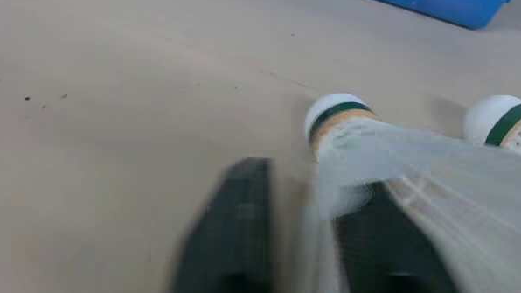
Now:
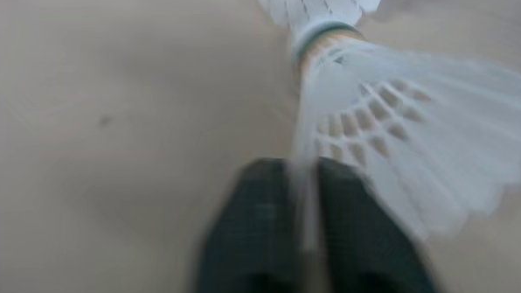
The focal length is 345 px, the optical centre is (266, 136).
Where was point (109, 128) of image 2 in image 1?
out of view
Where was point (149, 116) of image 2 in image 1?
out of view
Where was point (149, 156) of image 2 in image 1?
out of view
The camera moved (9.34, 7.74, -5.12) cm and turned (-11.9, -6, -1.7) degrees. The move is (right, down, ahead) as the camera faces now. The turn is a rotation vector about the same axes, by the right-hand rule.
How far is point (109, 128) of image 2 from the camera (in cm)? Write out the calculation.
Match in image 1: out of view, so can't triangulate
Depth: about 12.0 cm
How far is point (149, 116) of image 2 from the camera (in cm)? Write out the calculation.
Match in image 1: out of view, so can't triangulate
Depth: about 12.2 cm
